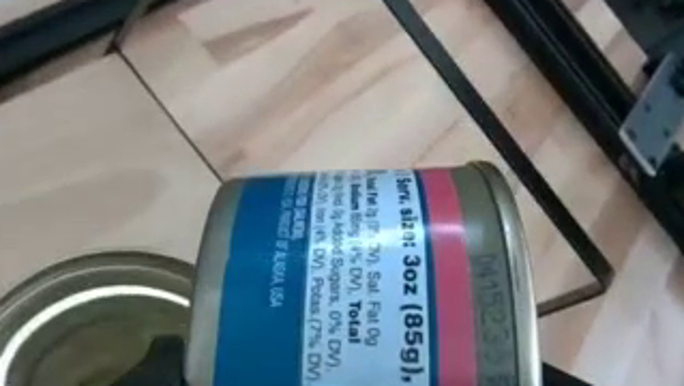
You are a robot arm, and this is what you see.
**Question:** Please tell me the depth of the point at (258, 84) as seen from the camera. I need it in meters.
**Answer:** Close to 0.435 m.

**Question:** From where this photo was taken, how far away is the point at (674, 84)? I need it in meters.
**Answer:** It's roughly 0.740 m from the lens.

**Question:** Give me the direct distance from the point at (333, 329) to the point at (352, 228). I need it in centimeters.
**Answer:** Around 1.5 cm, point to point.

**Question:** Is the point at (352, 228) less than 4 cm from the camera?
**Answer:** No

